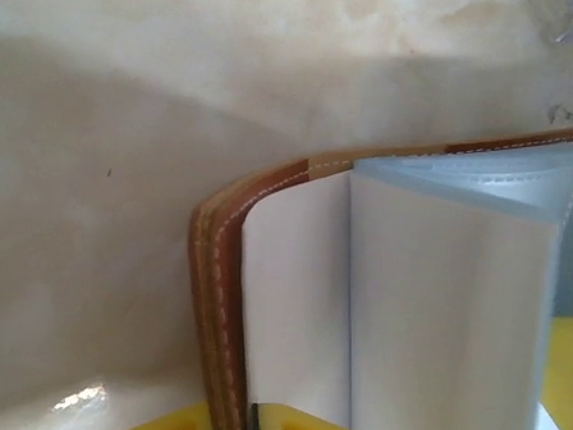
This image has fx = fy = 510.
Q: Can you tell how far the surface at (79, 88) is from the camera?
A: 93 millimeters.
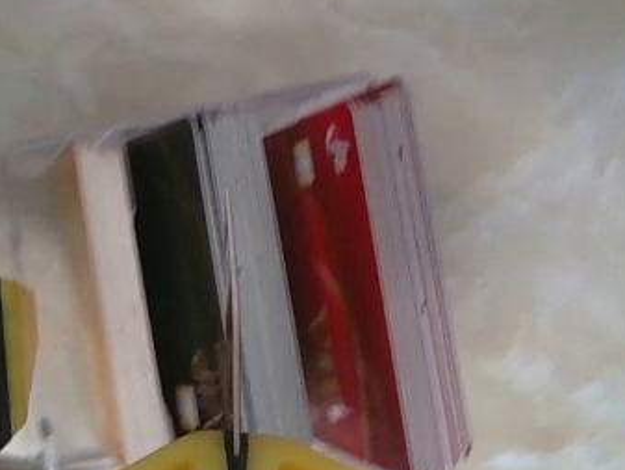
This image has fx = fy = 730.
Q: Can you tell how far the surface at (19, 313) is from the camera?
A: 156 millimeters.
